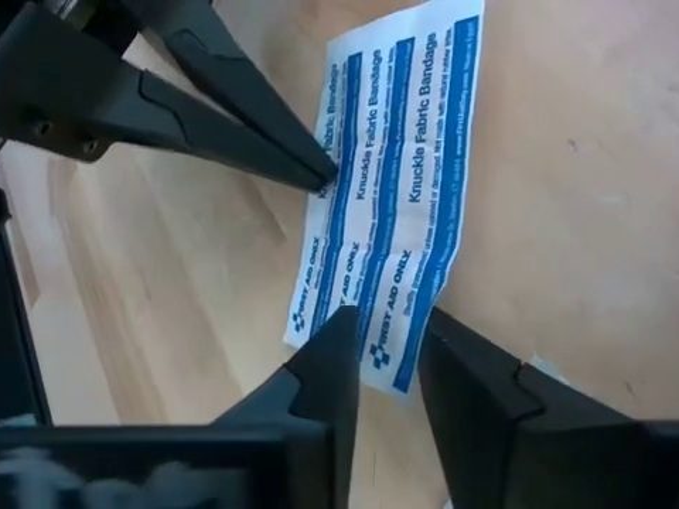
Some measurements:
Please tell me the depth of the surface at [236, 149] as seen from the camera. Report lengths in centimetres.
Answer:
Its depth is about 10.8 centimetres.
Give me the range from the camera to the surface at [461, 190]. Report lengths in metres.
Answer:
Approximately 0.100 metres.
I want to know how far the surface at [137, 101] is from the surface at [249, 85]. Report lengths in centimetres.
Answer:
They're about 2.5 centimetres apart.
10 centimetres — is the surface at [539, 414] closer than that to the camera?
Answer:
Yes
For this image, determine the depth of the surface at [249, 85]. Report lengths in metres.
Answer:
It's 0.109 metres away.
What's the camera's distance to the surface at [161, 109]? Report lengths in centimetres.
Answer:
It's about 10.0 centimetres away.
